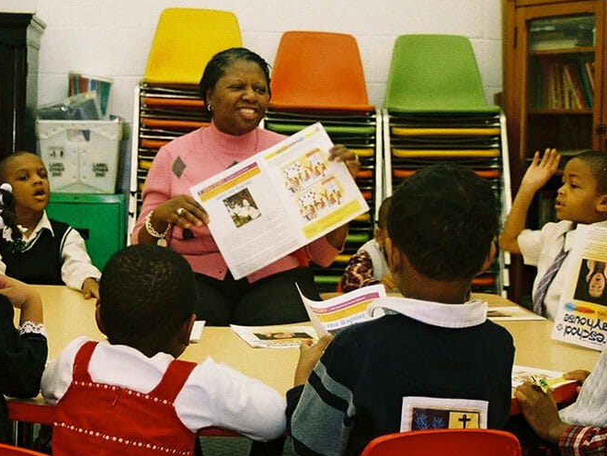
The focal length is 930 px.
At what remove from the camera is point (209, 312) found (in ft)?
8.96

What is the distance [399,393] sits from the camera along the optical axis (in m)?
1.53

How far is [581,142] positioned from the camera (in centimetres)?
441

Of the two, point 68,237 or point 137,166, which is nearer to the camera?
point 68,237

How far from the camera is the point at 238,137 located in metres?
3.08

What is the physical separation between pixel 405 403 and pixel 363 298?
66 cm

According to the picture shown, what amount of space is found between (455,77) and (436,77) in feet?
0.30

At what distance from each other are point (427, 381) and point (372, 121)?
9.19 ft

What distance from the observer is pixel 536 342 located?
2318 mm

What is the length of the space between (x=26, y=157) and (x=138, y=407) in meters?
1.80

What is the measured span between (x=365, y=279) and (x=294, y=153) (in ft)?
2.04

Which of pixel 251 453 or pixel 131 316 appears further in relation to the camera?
pixel 251 453

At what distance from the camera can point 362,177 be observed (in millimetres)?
4247

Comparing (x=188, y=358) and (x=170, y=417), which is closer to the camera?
(x=170, y=417)

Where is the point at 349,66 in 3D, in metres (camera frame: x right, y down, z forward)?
(0.21, -0.75, 4.38)

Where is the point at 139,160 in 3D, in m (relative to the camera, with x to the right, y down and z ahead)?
(-0.73, -0.30, 4.08)

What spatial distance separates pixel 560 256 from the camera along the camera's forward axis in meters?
2.75

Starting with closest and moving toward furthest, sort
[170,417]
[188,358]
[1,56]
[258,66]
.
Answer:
1. [170,417]
2. [188,358]
3. [258,66]
4. [1,56]

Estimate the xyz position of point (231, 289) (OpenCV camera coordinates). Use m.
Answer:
(-0.22, 0.19, 2.87)

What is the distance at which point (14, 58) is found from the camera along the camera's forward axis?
3982 mm

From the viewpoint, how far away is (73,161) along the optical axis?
4.08 meters

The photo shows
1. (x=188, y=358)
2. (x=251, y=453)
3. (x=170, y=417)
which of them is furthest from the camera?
(x=251, y=453)

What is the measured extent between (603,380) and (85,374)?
40.0 inches
